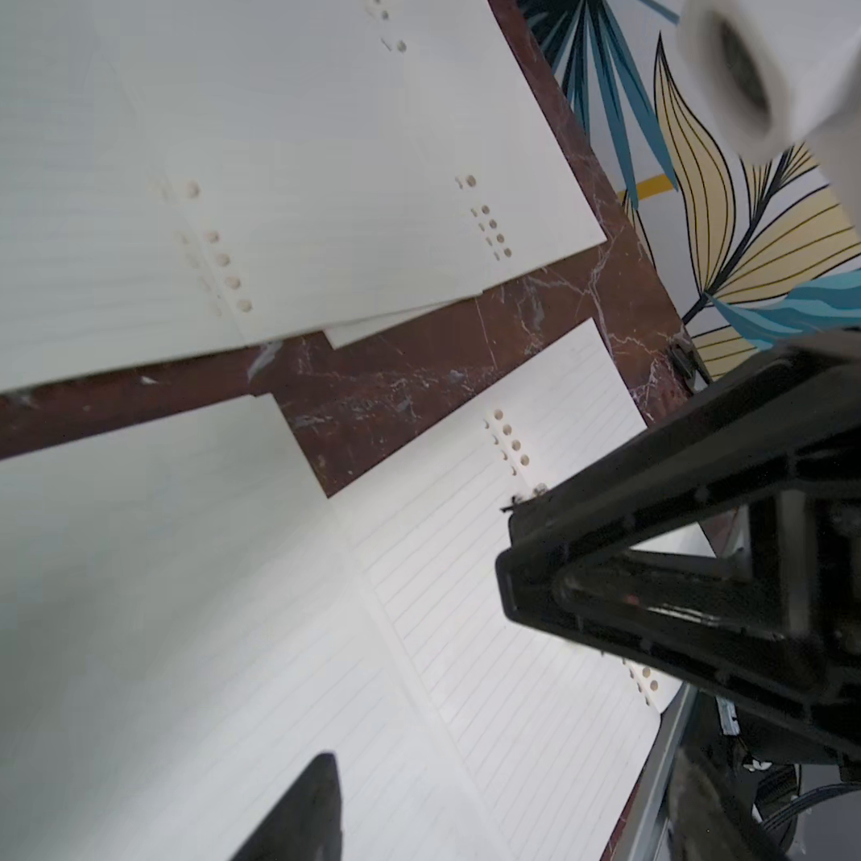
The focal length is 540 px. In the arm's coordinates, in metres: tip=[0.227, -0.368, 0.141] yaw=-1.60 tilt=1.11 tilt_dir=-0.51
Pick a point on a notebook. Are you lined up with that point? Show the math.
Notebook: at (58, 651)
Spot straight below the gripper: (248, 758)
Gap right in the picture ≈ -0.058 m
Gap up in the picture ≈ 0.026 m
Picture right, in the arm's axes = (cos(yaw), sin(yaw)) = (cos(-1.60), sin(-1.60)) = (-0.029, -1.000)
Picture up, in the arm's axes = (-sin(yaw), cos(yaw)) = (1.000, -0.029)
Move = gap right · picture right + gap up · picture up = -0.058 · (-0.029, -1.000) + 0.026 · (1.000, -0.029) = (0.028, 0.057) m
New position = tip + move = (0.227, -0.368) + (0.028, 0.057) = (0.255, -0.311) m
Distance to move = √(0.028² + 0.057²) = 0.064 m
Lined up (within 0.02 m)? 0.064 ≥ 0.02, so no
